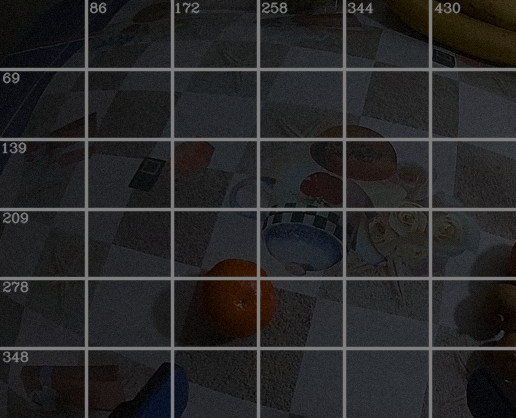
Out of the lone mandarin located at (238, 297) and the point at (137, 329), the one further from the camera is the point at (137, 329).
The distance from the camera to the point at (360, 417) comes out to 5.4 inches.
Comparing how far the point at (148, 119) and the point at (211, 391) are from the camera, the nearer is the point at (211, 391).
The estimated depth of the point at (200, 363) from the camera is 6.4 inches.
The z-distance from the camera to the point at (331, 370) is 5.9 inches.
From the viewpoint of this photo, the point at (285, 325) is 6.5 inches away.
